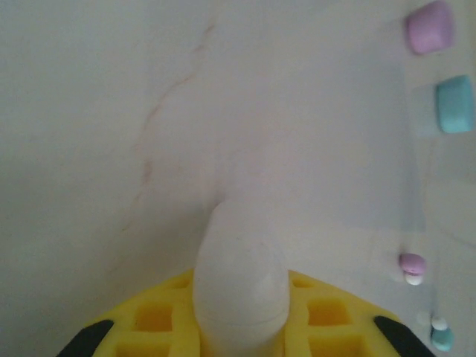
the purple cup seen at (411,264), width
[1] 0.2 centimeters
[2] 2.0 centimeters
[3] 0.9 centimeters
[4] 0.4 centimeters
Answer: 2
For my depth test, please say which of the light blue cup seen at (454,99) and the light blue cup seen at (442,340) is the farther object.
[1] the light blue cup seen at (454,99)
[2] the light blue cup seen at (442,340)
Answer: 1
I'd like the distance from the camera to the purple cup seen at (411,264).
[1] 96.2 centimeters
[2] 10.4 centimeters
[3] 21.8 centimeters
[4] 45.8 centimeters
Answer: 3
